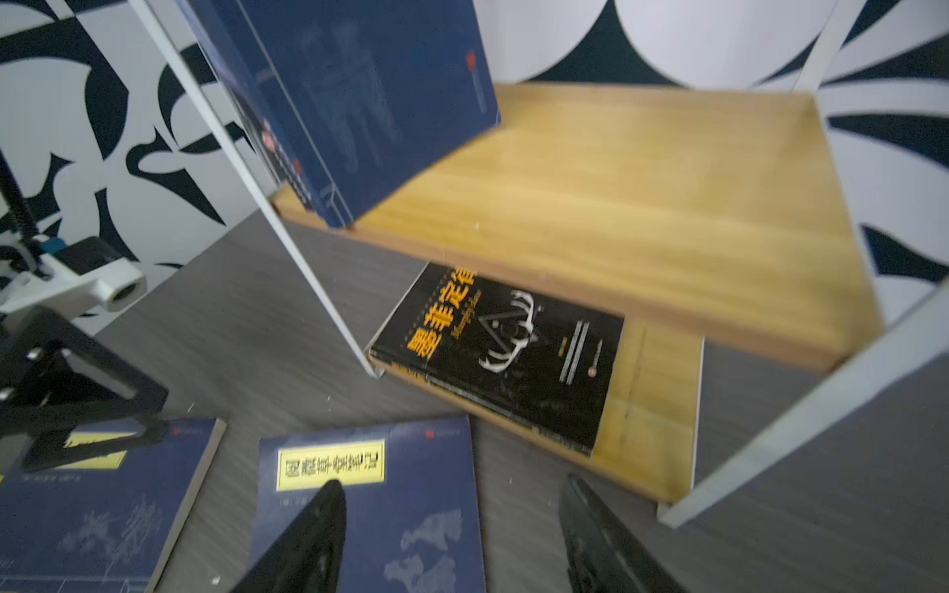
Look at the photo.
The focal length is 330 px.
> With fingertips that can travel 0.1 metres in a straight line, would the gripper manage to reach the yellow title label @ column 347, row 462?
(A) Yes
(B) No
B
> Relative to the outermost navy book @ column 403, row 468, is the gripper positioned on the left or the right in this image?
(A) right
(B) left
A
> Is it true that advancing the gripper 0.31 metres would make its fingertips overshoot the outermost navy book?
(A) No
(B) Yes
B
